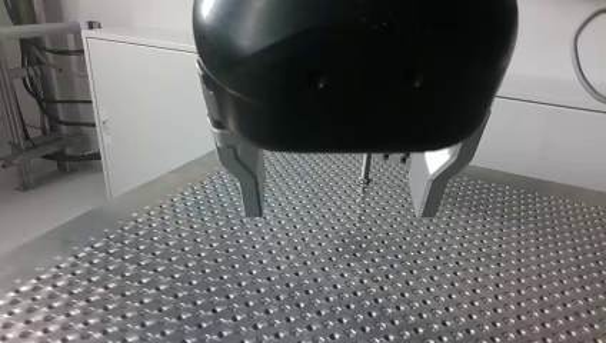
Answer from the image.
**Question:** From this vantage point, how far off is the point at (85, 80)? Reply in plain English.
**Answer:** The camera is 6.4 ft from the point at (85, 80).

**Question:** distance camera the thin post at (365, 167)
Reply in plain English.
**Answer:** Close to 2.1 ft.

**Question:** Identify whichever of the point at (295, 106) and the point at (123, 87) lies farther from the camera. Reply in plain English.
**Answer:** That's the point at (123, 87).

